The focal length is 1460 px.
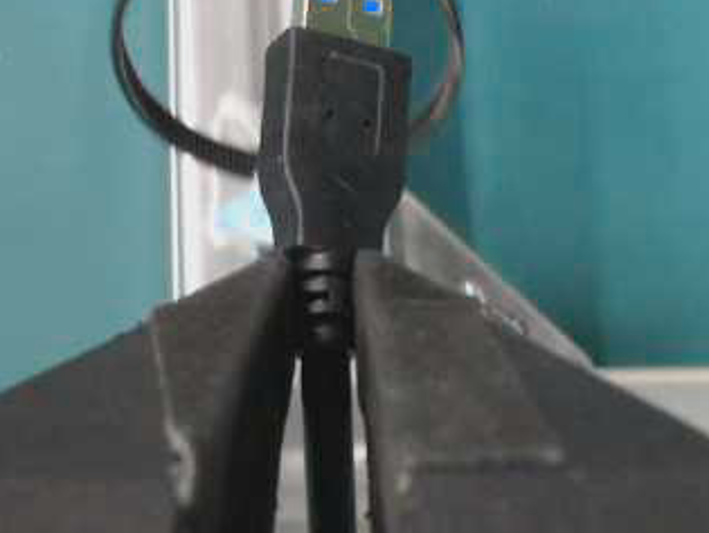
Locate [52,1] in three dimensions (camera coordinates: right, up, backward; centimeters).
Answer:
(-5.0, 4.4, -24.2)

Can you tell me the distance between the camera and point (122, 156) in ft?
0.765

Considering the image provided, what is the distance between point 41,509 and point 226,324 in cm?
4.4

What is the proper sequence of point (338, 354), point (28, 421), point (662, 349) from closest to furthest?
point (28, 421), point (338, 354), point (662, 349)

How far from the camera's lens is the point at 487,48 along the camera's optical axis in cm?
25.5

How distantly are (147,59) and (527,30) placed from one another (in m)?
0.067

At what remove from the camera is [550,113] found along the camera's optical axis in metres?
0.252

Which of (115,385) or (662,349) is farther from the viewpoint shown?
(662,349)

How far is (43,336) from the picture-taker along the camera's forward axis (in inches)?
8.62

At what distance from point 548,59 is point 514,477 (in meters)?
0.185

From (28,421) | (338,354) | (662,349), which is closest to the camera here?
(28,421)

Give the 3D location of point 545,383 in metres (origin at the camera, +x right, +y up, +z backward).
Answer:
(0.013, -0.008, -0.100)

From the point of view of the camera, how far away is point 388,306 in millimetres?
126

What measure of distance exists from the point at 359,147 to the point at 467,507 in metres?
0.094

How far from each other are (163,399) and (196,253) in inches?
4.22

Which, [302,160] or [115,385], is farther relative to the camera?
[302,160]

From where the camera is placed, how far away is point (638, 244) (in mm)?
245

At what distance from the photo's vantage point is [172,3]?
0.229m

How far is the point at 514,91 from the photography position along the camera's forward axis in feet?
0.827

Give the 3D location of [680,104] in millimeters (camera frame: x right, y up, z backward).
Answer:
(57, 29, -257)

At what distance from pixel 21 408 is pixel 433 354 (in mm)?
31

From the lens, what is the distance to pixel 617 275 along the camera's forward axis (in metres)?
0.241
